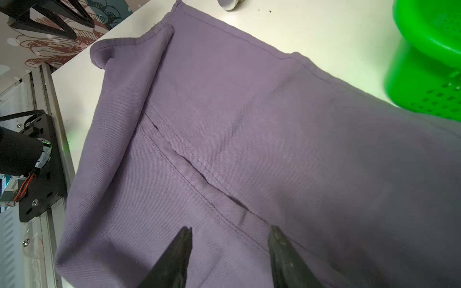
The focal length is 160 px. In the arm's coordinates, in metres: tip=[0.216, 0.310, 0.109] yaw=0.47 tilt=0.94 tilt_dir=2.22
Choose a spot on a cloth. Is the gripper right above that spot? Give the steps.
Cloth: at (233, 142)
Spot straight below the gripper: (249, 231)
Gap right in the image ≈ -0.017 m
Gap up in the image ≈ 0.102 m
Image right, in the arm's axes = (cos(yaw), sin(yaw)) = (cos(0.47), sin(0.47)) = (0.892, 0.453)
Image up, in the arm's axes = (-sin(yaw), cos(yaw)) = (-0.453, 0.892)
Move = gap right × image right + gap up × image up = -0.017 × (0.892, 0.453) + 0.102 × (-0.453, 0.892) = (-0.061, 0.083) m
New position = tip + move = (0.216, 0.310) + (-0.061, 0.083) = (0.155, 0.393) m
Length of the move = √((-0.061)² + 0.083²) = 0.103 m
Lined up (within 0.02 m)? 0.103 ≥ 0.02, so no
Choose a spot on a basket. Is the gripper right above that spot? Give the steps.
Basket: at (410, 91)
Spot straight below the gripper: (249, 231)
Gap right in the image ≈ 0.176 m
Gap up in the image ≈ 0.123 m
Image right, in the arm's axes = (cos(yaw), sin(yaw)) = (cos(0.47), sin(0.47)) = (0.892, 0.453)
Image up, in the arm's axes = (-sin(yaw), cos(yaw)) = (-0.453, 0.892)
Move = gap right × image right + gap up × image up = 0.176 × (0.892, 0.453) + 0.123 × (-0.453, 0.892) = (0.101, 0.189) m
New position = tip + move = (0.216, 0.310) + (0.101, 0.189) = (0.317, 0.499) m
Length of the move = √(0.101² + 0.189²) = 0.214 m
Lined up (within 0.02 m)? 0.214 ≥ 0.02, so no
